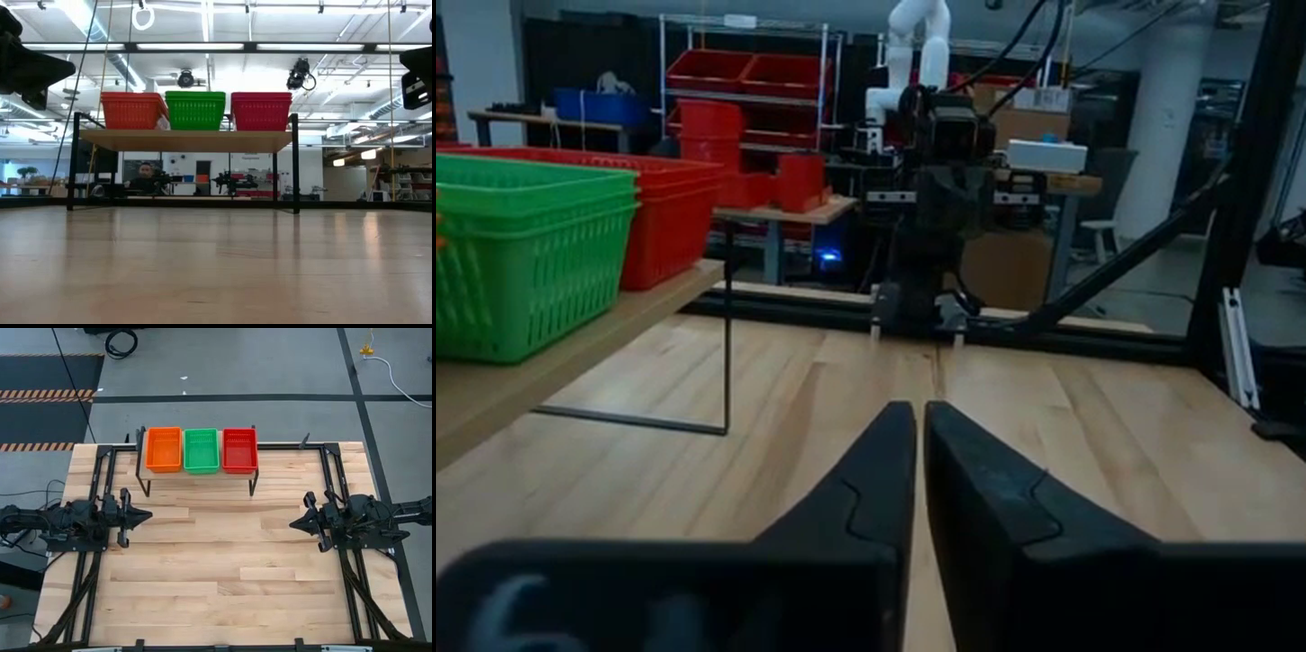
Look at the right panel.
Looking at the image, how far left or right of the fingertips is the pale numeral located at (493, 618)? Left by 0.032 m.
